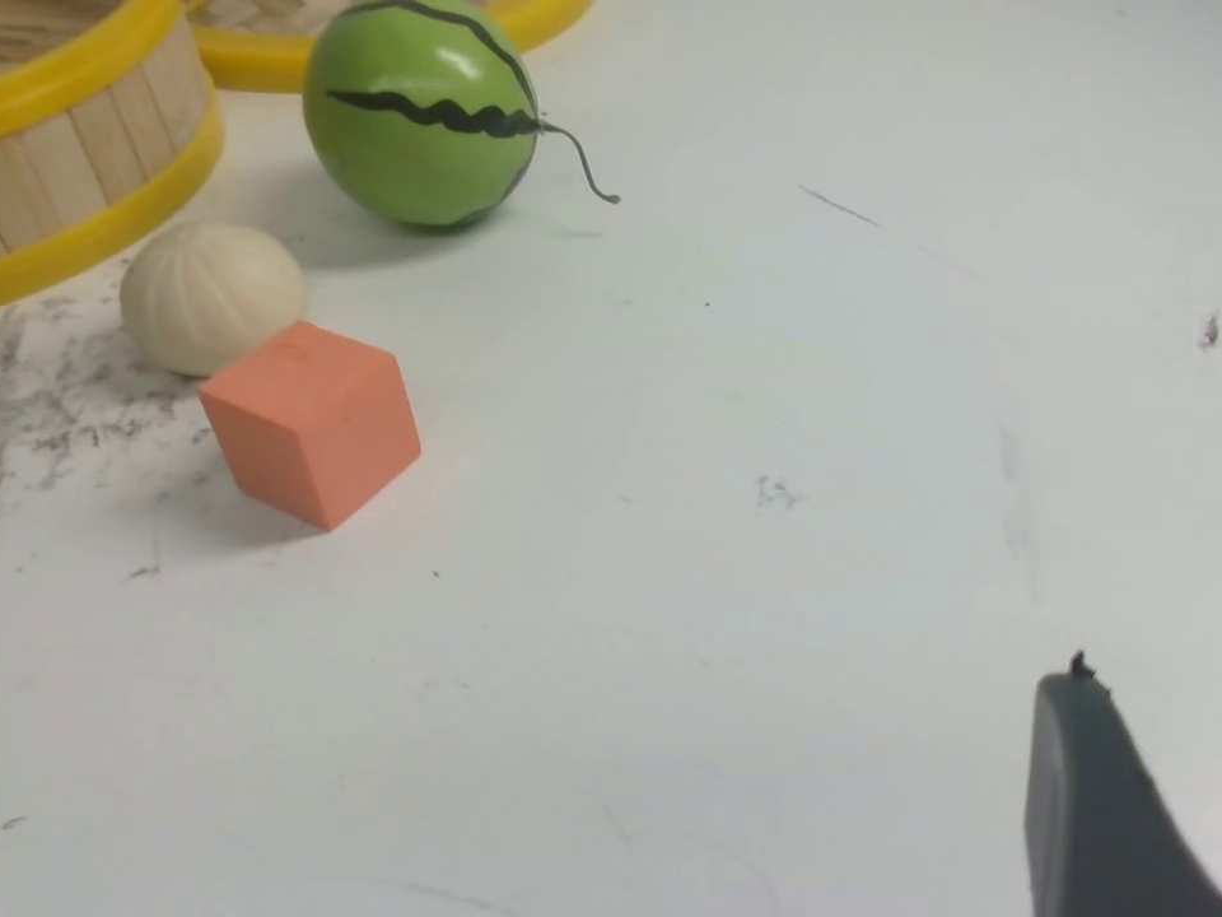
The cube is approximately 0.053 m in width.
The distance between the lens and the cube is 0.282 m.
